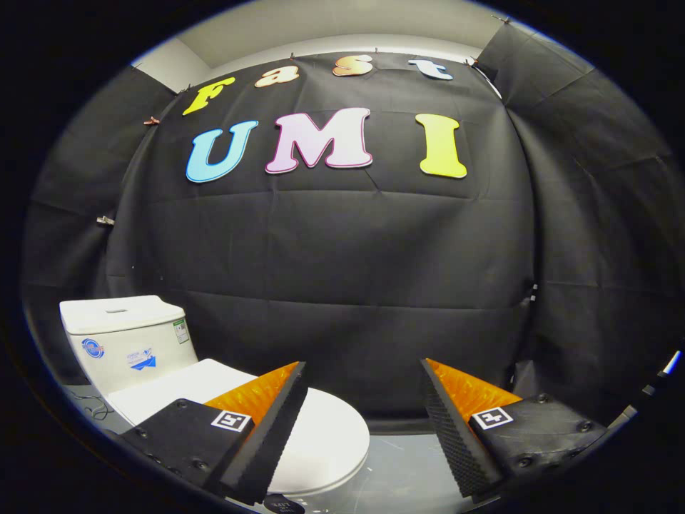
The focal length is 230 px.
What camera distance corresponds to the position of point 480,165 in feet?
2.095

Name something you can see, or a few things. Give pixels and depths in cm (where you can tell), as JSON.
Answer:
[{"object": "toilet lid", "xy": [323, 435]}, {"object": "grey floor", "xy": [402, 464]}, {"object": "black cloth wall", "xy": [344, 271], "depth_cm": 66.2}]

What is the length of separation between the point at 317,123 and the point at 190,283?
2.571ft

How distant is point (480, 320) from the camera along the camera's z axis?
60.8 cm

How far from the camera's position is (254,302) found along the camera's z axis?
0.681 m

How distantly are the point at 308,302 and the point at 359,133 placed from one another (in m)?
0.646

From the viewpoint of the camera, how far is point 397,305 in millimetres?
640

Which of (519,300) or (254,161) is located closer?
(519,300)

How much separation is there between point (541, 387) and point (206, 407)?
89.5 centimetres

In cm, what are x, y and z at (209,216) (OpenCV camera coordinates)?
(-47.0, -16.5, 71.9)

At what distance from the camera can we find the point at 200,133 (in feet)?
2.510

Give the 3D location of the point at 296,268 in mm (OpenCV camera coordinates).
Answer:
(-135, 36, 677)

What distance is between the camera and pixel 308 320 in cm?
66.2

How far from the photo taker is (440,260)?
2.085ft

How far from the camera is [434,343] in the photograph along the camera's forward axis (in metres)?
0.620

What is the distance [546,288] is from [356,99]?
1.027 metres

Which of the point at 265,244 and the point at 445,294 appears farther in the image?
the point at 265,244
